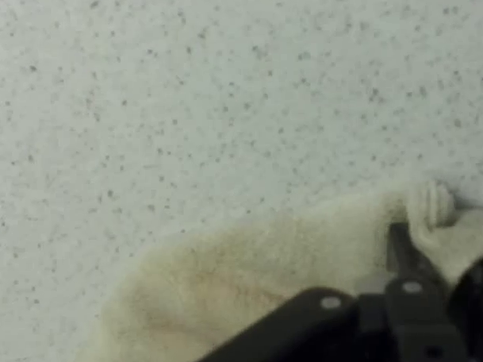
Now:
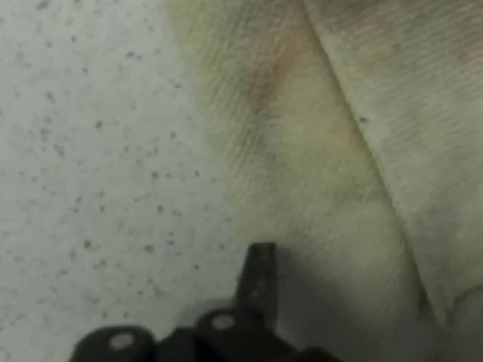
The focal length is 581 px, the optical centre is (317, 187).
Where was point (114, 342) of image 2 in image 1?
on the gripper
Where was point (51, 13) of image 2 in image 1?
[97, 1]
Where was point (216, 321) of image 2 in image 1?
on the gripper
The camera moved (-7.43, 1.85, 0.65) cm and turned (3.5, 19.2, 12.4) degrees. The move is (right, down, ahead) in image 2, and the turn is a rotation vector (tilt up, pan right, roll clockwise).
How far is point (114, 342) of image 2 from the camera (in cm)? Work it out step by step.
In image 1: it moves with the camera, so can't triangulate
Estimated depth ≈ 10.6 cm
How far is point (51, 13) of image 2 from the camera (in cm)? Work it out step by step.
In image 1: (97, 1)
Lens distortion: small
Corrected for the turn = (97, 1) rotated by (-3.5, -19.2, -12.4) degrees = (-204, 88)
Parallax in x = -204 − 51 = -255 px
Pixels from centre = -204 − 317 = -521 px
Depth = (focal length × move right − pixels from centre × move ahead) ÷ parallax = (581 × (-7.43) − (-521) × 0.65) ÷ (-255) = (-4316.83 − (-338.65)) ÷ (-255) = -3978.18 ÷ (-255) = 15.6 cm
